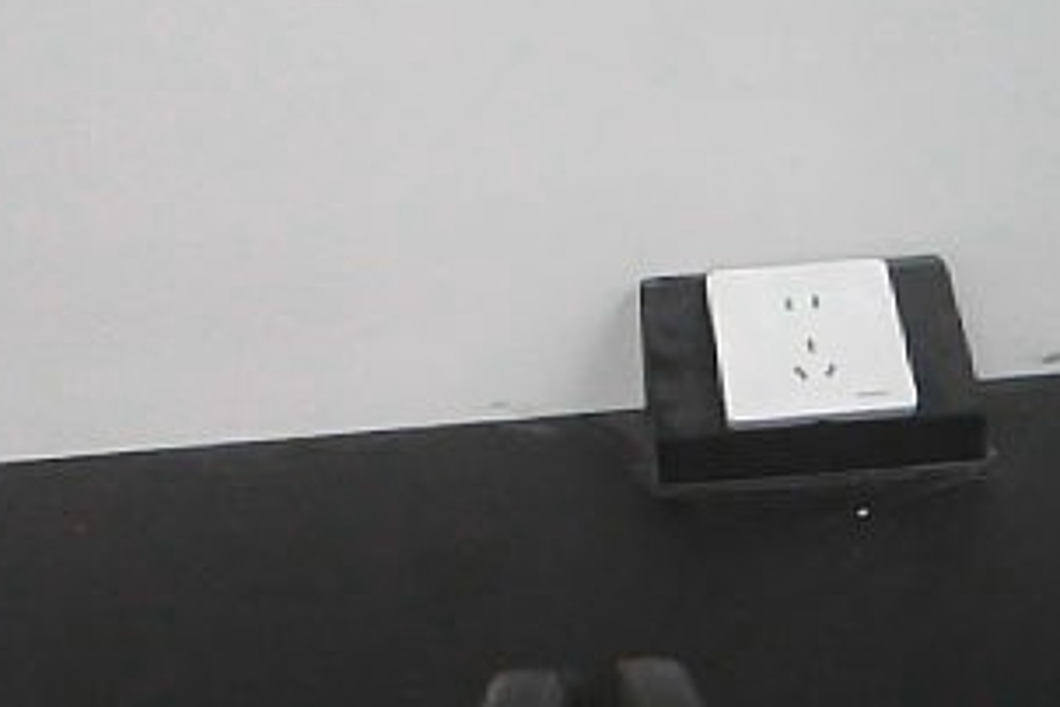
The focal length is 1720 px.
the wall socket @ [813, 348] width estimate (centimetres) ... 8.5
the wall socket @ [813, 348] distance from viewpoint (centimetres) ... 78.0
